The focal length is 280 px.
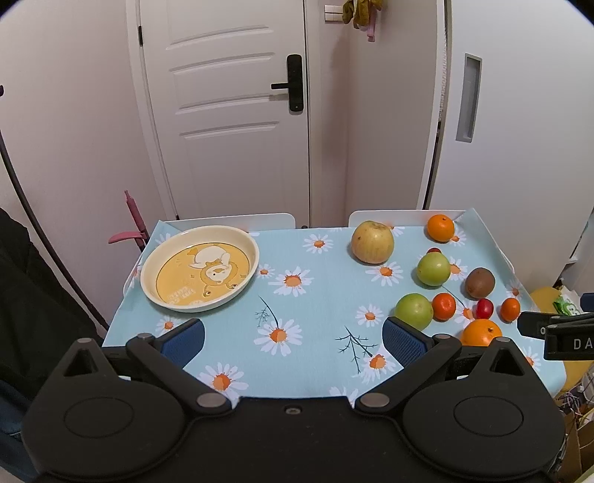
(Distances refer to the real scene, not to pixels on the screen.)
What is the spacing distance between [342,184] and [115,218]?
1.129 metres

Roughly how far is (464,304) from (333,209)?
1205mm

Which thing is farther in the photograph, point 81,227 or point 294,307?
point 81,227

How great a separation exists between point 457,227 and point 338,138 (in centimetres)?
91.8

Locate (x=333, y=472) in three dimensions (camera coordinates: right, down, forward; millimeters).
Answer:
(7, 40, 40)

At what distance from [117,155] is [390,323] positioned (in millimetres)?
1273

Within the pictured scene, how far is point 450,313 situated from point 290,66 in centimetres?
117.3

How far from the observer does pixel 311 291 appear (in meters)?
0.422

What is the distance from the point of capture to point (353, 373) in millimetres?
312

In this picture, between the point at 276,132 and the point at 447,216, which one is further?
the point at 276,132

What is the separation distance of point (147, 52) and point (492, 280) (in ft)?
5.072

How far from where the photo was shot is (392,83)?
61.5cm

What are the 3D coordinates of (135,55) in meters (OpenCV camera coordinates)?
(-0.763, -0.969, 0.907)

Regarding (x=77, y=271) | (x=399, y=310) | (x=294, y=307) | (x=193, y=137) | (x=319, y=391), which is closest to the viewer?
(x=319, y=391)

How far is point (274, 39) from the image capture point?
95.2 cm

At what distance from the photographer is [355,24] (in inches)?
28.83

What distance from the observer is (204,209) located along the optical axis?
1.505 m

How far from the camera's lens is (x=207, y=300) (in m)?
0.402

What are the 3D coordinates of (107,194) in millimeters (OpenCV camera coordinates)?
(-764, -256, 928)

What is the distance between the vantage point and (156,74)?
1.003m

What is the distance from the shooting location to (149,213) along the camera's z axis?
130.4cm

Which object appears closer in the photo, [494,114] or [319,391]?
[319,391]

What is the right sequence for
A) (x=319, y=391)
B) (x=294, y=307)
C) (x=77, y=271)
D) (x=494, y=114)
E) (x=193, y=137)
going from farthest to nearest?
1. (x=193, y=137)
2. (x=77, y=271)
3. (x=494, y=114)
4. (x=294, y=307)
5. (x=319, y=391)
